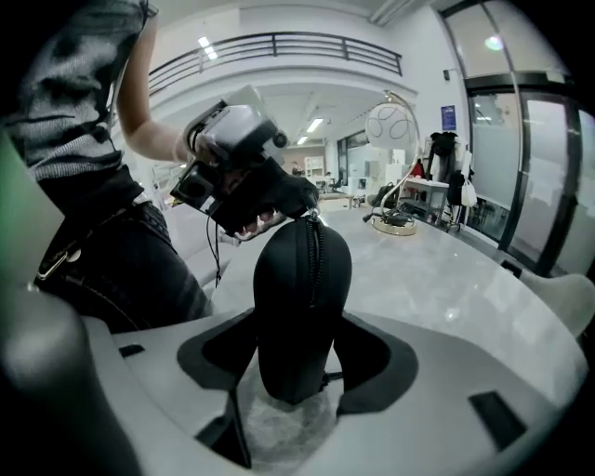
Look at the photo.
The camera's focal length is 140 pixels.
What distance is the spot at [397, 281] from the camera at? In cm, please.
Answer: 21.5 cm or so.
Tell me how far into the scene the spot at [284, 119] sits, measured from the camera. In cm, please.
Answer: About 321.3 cm.
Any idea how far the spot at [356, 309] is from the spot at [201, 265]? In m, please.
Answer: Approximately 1.111 m.
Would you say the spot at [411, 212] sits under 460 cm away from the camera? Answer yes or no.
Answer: Yes
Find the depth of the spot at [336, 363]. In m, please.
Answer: 0.126 m or so.
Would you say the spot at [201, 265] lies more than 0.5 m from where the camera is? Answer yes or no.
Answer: Yes
